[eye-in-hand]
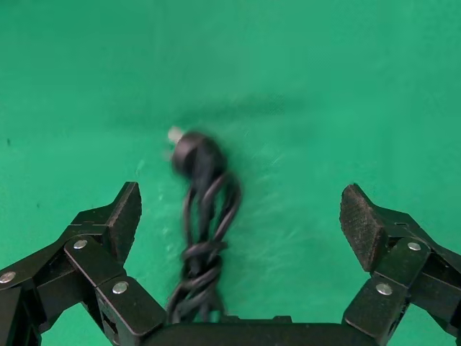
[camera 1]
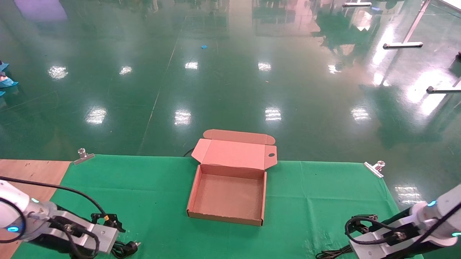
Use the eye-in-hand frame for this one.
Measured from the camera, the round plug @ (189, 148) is 0.222 m away.
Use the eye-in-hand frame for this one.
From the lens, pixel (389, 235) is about 0.114 m away.
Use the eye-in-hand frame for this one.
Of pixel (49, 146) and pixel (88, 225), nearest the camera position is pixel (88, 225).
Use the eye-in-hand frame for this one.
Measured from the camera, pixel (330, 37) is 0.218 m away.
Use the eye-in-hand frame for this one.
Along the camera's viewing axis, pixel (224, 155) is 0.234 m out.
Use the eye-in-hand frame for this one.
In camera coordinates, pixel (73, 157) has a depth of 0.248 m.
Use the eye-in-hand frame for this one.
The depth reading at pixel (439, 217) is 0.242 m.
